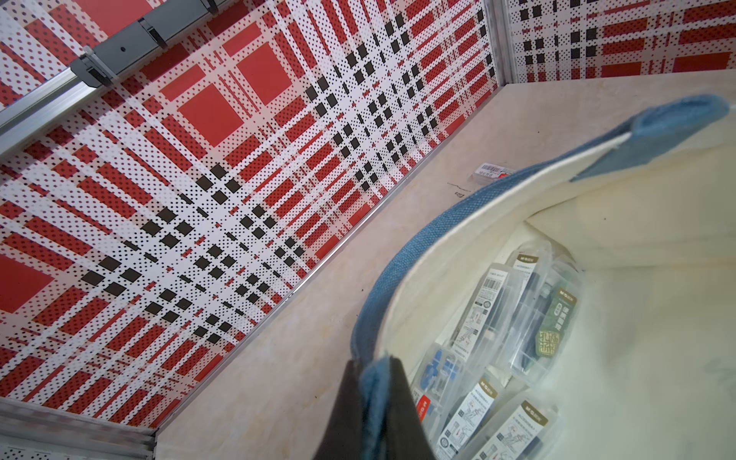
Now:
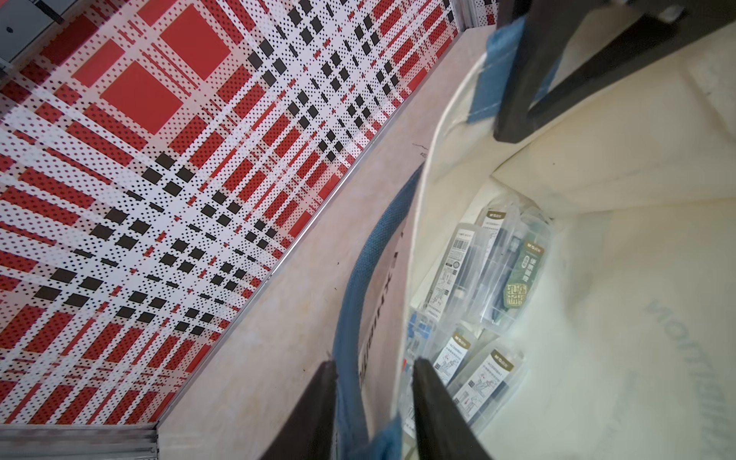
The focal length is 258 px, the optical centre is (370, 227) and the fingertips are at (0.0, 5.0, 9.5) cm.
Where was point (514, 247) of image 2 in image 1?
[545, 293]
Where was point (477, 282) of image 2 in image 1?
[508, 325]
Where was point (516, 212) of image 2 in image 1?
[548, 258]
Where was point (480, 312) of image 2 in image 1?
[510, 357]
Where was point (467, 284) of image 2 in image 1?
[498, 325]
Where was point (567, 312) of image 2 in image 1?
[606, 366]
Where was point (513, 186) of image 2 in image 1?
[548, 233]
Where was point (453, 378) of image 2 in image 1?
[479, 429]
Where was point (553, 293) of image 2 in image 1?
[588, 345]
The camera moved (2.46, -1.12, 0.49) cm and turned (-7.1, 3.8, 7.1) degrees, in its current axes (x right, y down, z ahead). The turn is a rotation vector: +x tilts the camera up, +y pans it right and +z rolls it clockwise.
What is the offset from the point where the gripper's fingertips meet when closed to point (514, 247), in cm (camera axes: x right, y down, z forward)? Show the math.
In image 1: (545, 293)
Lens distortion: small
Without the rotation = (545, 293) rotated by (7.1, -3.8, -7.1) degrees = (523, 238)
Disparity in x = 523 - 514 = 9 px, too small to triangulate
Depth by eye: about 27.3 cm
Right of the camera = (x - centre x) * depth / focal length = (514 - 370) * 27.3 / 258 = 15.2 cm
Down from the camera = (y - centre y) * depth / focal length = (247 - 227) * 27.3 / 258 = 2.1 cm
Offset = (right, down, depth) - fingertips = (15.2, 2.1, 27.3) - (0.0, 5.0, 9.5) = (15.2, -2.9, 17.8) cm
Between the fingers? no
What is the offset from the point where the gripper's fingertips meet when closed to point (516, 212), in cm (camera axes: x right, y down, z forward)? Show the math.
In image 1: (548, 258)
Lens distortion: small
Without the rotation = (548, 258) rotated by (7.1, -3.8, -7.1) degrees = (524, 205)
Disparity in x = 524 - 516 = 8 px, too small to triangulate
Depth by eye: about 27.5 cm
Right of the camera = (x - centre x) * depth / focal length = (516 - 370) * 27.5 / 258 = 15.6 cm
Down from the camera = (y - centre y) * depth / focal length = (212 - 227) * 27.5 / 258 = -1.6 cm
Offset = (right, down, depth) - fingertips = (15.6, -1.6, 27.5) - (0.0, 5.0, 9.5) = (15.6, -6.6, 18.0) cm
Between the fingers? no
